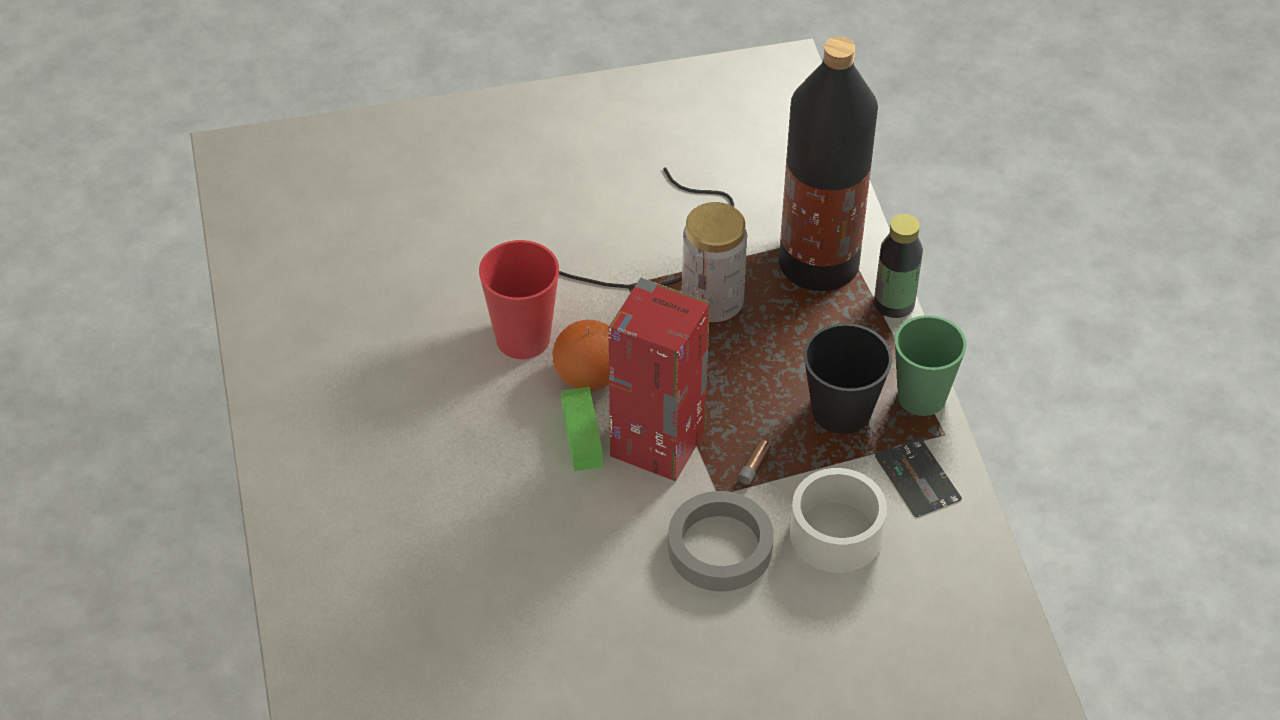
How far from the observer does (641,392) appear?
7.051 feet

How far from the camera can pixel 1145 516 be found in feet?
10.129

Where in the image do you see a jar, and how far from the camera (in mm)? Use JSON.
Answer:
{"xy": [715, 258], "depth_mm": 2284}

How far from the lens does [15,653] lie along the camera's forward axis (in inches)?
115.80

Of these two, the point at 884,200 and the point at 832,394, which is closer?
the point at 832,394

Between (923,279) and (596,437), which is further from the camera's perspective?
(923,279)

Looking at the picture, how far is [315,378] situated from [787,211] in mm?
522

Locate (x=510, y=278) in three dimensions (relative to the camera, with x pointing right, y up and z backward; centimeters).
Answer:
(-13.5, 8.5, -232.5)

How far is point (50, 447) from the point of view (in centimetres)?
315.9

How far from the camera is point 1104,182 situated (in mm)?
3497

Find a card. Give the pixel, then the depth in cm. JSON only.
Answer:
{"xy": [918, 477], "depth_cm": 223.6}

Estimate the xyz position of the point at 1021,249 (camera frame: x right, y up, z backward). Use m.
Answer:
(0.582, 0.169, -3.406)

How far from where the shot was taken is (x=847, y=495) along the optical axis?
86.79 inches

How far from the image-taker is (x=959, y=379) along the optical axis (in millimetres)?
3242

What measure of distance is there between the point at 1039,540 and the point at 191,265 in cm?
132.6

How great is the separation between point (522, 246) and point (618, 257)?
0.162 meters

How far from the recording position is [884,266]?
7.618ft

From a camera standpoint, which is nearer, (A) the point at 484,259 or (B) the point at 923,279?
(A) the point at 484,259

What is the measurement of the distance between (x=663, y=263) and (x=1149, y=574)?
981 mm
